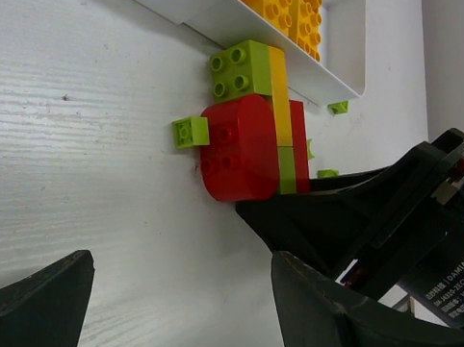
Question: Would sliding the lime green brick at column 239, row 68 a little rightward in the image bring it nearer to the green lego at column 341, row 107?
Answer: yes

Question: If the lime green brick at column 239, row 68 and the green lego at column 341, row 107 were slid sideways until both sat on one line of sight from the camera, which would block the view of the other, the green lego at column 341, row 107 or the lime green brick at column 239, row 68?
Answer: the lime green brick

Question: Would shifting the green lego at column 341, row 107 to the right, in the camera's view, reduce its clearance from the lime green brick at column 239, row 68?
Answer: no

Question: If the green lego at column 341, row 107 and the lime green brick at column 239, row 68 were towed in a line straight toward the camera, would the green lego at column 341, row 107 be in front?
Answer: no

